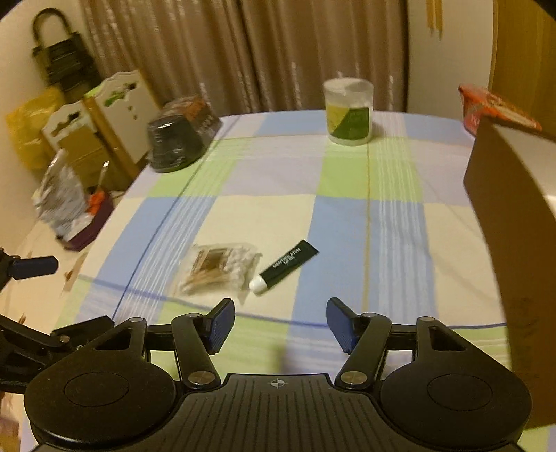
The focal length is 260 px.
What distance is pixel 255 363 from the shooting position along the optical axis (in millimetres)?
215

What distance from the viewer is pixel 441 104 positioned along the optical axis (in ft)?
2.29

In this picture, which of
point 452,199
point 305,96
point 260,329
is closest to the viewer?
point 260,329

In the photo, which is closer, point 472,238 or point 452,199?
point 472,238

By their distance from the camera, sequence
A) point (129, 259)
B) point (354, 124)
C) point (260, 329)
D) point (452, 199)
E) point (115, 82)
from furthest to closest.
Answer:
point (115, 82) > point (354, 124) > point (129, 259) > point (452, 199) > point (260, 329)

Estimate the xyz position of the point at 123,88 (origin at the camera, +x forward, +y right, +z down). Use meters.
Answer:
(0.838, -0.664, -0.660)

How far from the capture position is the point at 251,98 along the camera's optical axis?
50.86 inches

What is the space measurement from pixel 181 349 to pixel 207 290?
0.21 m

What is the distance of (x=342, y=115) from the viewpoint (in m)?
0.37

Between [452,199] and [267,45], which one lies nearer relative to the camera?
[452,199]

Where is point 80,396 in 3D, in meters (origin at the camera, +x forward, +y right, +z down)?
(0.039, -0.046, 0.036)

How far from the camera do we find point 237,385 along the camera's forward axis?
5.5 cm

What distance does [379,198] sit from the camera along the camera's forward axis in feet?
1.05

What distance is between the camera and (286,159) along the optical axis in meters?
0.41

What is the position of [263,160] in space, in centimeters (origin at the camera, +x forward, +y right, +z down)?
(41.5, -2.2, -13.3)

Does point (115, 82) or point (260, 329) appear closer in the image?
point (260, 329)

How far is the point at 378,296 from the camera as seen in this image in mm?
236

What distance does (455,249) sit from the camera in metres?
0.25

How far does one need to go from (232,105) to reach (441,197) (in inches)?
54.81

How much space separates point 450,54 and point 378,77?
2.070 feet

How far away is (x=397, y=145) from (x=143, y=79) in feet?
3.81

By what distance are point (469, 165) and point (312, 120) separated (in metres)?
0.31

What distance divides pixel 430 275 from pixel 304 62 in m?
1.32
